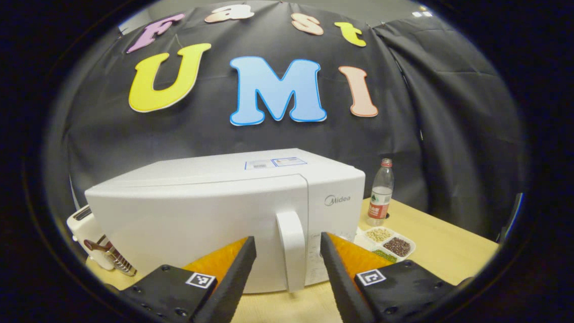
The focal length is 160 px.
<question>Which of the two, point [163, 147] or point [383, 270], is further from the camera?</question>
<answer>Point [163, 147]</answer>
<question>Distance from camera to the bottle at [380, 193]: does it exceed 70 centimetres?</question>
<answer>No</answer>
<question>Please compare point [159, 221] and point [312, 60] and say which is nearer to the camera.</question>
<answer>Point [159, 221]</answer>
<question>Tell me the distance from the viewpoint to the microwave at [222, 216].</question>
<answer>14.5 centimetres</answer>
